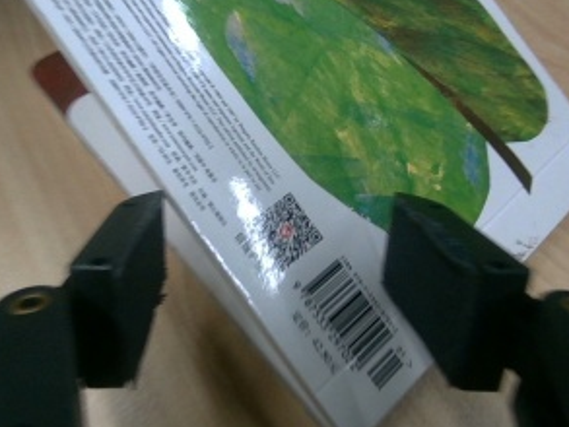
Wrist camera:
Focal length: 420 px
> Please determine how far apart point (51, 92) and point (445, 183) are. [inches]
6 inches
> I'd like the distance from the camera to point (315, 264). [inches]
4 inches
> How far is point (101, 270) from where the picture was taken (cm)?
6 centimetres
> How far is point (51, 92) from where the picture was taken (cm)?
16 centimetres
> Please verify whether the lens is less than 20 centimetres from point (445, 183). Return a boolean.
true
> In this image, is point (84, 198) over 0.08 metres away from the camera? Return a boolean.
true
